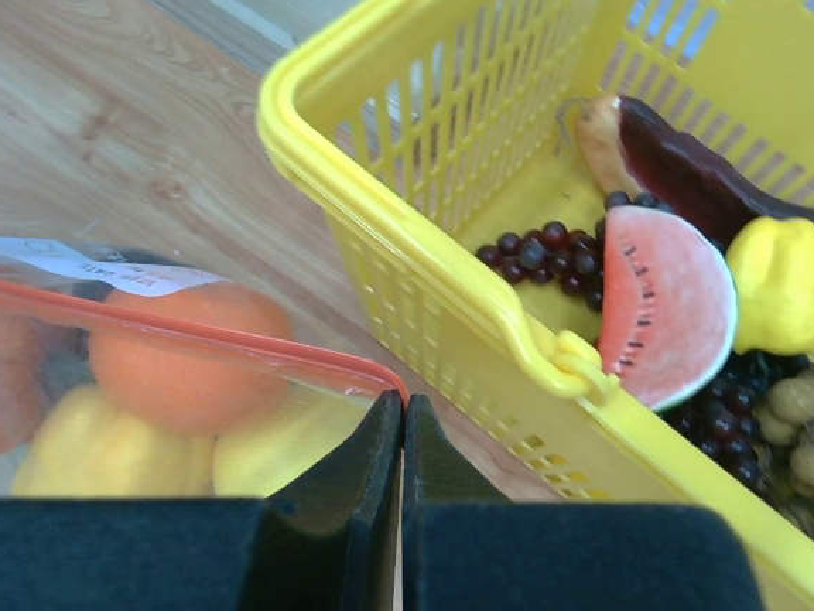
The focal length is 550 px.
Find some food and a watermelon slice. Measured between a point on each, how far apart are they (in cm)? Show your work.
Food: at (775, 258), depth ≈ 34.9 cm
Watermelon slice: at (670, 311), depth ≈ 34.1 cm
Gap across the image ≈ 8.0 cm
Depth gap = 34.9 - 34.1 = 0.8 cm
Distance = √(gap across the image² + depth gap²) = √(8.0² + 0.8²) = 8.0 cm
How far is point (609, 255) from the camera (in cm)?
37.4
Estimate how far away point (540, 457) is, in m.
0.328
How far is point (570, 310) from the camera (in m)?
0.442
